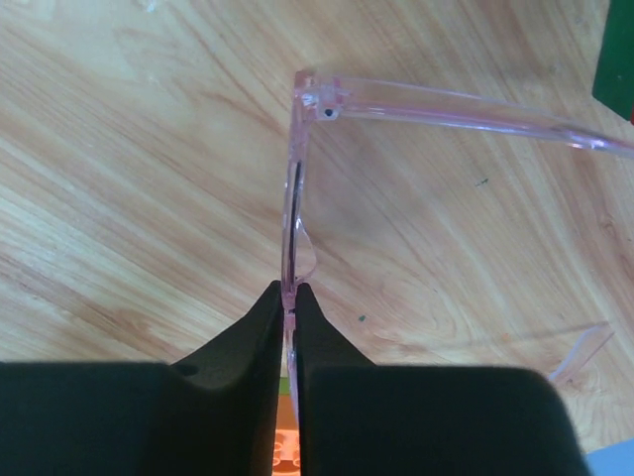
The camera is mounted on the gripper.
How far does the spot at pixel (x=380, y=76) lie from the point of view of this shot?
Options: 13 centimeters | 7 centimeters
13 centimeters

How far into the scene is the spot at pixel (x=414, y=312), counting from the camera?
Options: 20 centimeters | 6 centimeters | 10 centimeters
20 centimeters

please estimate depth for the spot at pixel (x=617, y=263)
Options: 33 centimeters | 18 centimeters
18 centimeters

